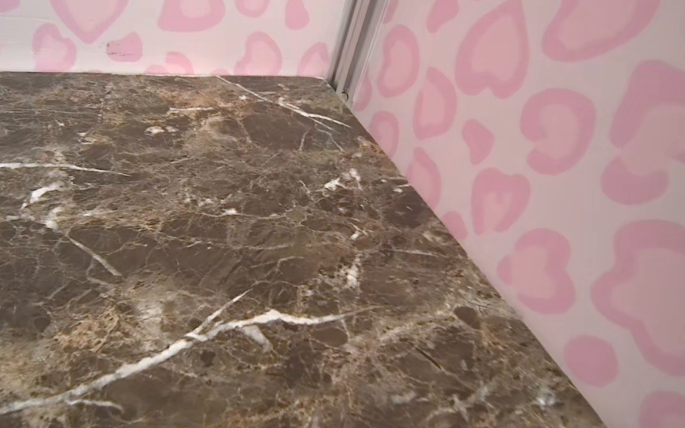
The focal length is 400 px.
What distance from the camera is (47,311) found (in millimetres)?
182

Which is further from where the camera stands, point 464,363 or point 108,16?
point 108,16

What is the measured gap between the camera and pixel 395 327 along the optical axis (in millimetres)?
255

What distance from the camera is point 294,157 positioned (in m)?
0.35

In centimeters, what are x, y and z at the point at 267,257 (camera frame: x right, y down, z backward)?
(-5.2, 2.8, -26.0)

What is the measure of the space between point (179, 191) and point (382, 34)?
0.32 meters

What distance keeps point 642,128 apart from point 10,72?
494 mm

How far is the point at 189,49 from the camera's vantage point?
1.386 feet

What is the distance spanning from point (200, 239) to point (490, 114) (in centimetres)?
27.3

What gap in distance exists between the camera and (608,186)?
31.5cm

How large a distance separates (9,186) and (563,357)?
1.385 ft

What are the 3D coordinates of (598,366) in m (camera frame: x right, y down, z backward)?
(0.176, 0.103, -0.324)

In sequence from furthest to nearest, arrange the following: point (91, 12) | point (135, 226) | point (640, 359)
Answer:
point (91, 12) > point (640, 359) > point (135, 226)

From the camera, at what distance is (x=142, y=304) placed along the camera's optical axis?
0.671 ft

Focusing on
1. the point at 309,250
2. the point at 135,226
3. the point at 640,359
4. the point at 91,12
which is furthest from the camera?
the point at 91,12

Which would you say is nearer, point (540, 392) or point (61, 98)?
point (540, 392)

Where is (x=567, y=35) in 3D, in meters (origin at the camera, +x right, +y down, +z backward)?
(0.155, -0.120, -0.329)

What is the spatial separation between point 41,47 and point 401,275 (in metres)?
0.40

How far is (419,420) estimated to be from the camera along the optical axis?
8.53 inches

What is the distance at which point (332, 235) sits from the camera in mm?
295

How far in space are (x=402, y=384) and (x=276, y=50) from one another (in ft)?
1.26

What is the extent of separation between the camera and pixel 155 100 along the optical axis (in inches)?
13.77

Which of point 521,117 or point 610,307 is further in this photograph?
point 521,117
